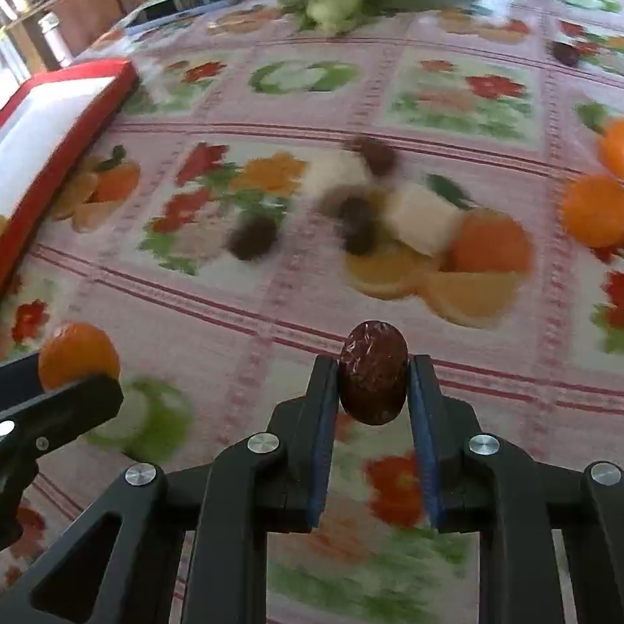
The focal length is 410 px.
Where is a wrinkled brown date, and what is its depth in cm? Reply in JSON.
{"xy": [372, 360], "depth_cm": 11.4}
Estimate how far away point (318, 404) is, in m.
0.09
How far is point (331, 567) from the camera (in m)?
0.12
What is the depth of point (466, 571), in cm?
11.2
